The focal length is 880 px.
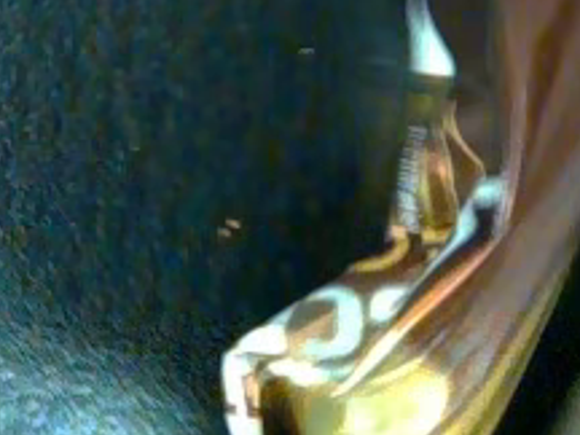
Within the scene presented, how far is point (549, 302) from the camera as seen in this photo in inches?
4.32

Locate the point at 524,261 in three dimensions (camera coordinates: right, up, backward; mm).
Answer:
(28, -5, -107)

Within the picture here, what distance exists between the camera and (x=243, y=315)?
106 millimetres

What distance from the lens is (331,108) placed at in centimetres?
10.3

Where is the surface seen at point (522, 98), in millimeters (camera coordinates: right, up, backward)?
(27, 14, -103)

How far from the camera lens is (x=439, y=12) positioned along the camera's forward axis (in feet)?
0.333

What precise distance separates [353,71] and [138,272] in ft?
0.113

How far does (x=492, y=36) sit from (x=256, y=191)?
33mm

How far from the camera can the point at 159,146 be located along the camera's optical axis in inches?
3.91

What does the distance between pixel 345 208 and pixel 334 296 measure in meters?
0.011

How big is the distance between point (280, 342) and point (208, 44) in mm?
36

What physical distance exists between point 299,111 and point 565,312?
0.140 feet

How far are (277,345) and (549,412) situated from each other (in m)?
0.038

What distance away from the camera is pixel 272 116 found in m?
0.101

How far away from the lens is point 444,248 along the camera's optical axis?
0.105m

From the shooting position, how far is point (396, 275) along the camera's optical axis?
10.5cm

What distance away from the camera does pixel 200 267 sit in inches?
4.08

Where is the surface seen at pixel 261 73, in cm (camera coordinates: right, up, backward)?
(-0.3, 1.7, -10.0)
